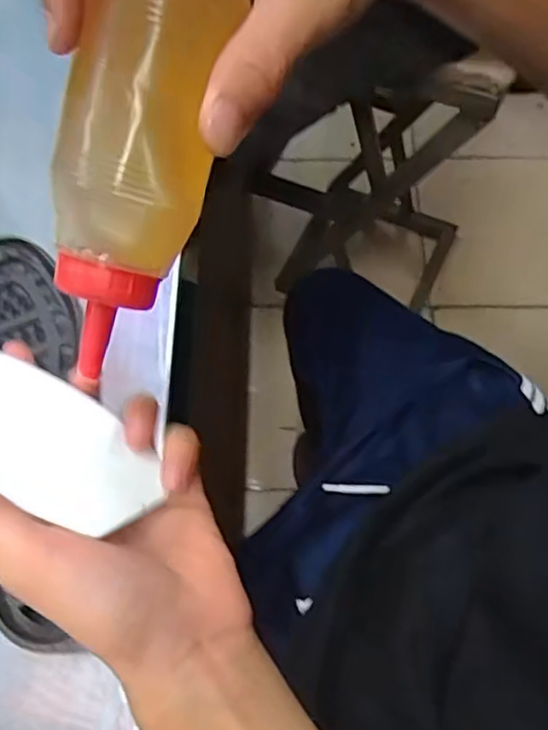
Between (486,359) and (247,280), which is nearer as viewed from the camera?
(486,359)

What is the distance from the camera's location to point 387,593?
0.341 meters

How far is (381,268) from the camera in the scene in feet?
4.624

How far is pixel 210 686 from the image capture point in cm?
21.9

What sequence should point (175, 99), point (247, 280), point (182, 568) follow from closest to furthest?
point (175, 99), point (182, 568), point (247, 280)

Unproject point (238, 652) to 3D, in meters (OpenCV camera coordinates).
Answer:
(-0.013, 0.109, 0.232)

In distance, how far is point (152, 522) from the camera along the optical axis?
25.8 cm

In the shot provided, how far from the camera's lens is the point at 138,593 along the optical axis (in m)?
0.213

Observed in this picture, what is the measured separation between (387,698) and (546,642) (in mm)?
115

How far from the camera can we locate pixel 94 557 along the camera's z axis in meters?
0.218

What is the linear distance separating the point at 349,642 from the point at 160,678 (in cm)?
15.7

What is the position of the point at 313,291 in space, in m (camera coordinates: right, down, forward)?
(0.043, -0.080, 0.711)

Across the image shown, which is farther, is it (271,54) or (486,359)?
(486,359)

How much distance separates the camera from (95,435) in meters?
0.269

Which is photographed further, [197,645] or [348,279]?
[348,279]

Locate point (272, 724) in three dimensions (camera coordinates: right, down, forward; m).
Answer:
(-0.001, 0.132, 0.226)

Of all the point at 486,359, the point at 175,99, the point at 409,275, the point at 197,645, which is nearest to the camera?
the point at 175,99

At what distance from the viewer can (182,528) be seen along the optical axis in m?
0.261

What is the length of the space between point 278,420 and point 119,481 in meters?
1.014

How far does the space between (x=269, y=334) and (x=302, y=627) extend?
97.5 cm

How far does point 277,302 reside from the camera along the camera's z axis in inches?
52.03

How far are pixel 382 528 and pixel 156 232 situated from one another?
26.1cm

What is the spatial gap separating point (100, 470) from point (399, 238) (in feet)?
4.017
